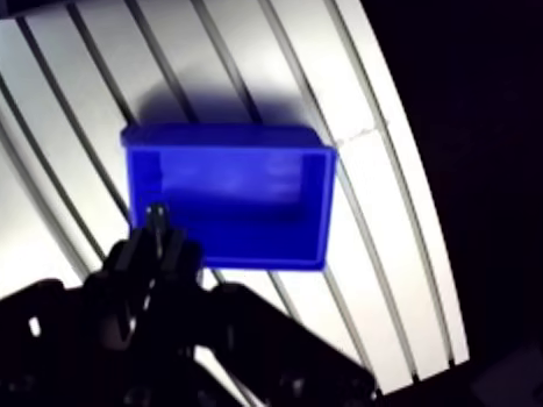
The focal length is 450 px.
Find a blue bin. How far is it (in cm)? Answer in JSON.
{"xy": [240, 177], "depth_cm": 40.1}
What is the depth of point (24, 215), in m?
0.412
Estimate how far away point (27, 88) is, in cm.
37.3
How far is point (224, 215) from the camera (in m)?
0.412
